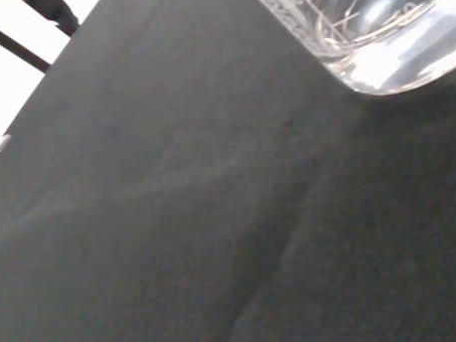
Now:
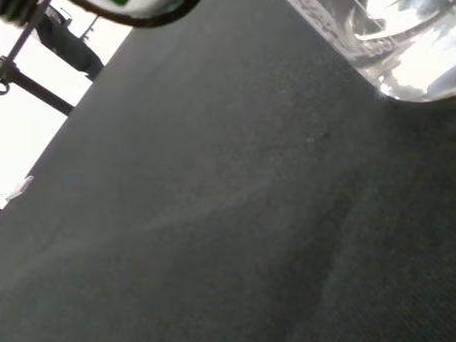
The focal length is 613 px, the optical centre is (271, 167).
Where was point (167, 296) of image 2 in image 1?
[148, 258]
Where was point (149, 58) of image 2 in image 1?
[127, 23]
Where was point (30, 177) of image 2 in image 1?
[8, 136]
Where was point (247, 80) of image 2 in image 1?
[222, 60]
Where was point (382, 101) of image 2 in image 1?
[342, 92]
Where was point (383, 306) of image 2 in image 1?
[327, 273]
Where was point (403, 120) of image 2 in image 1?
[354, 115]
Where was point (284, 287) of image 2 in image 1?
[249, 254]
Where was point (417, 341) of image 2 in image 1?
[350, 302]
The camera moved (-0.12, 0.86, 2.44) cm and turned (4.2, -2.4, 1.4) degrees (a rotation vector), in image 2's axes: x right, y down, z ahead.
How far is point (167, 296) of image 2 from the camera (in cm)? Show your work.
In image 1: (148, 258)
Lens distortion: small
Without the rotation = (148, 258) rotated by (-4.2, 2.4, -1.4) degrees = (176, 306)
Shift in y = 306 - 296 = 10 px
Pixels from centre = 306 - 167 = 139 px
Depth = (focal length × move down - pixels from centre × move ahead) / shift = (613 × 0.86 - 139 × 2.44) / 10 = (527.18 - 339.16) / 10 = 188.02 / 10 = 18.8 cm
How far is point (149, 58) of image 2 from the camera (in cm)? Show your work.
In image 1: (127, 23)
Lens distortion: small
Without the rotation = (127, 23) rotated by (-4.2, 2.4, -1.4) degrees = (153, 74)
Shift in y = 74 - 58 = 16 px
Pixels from centre = 74 - 167 = -93 px
Depth = (focal length × move down - pixels from centre × move ahead) / shift = (613 × 0.86 - (-93) × 2.44) / 16 = (527.18 - (-226.92)) / 16 = 754.1 / 16 = 47.1 cm
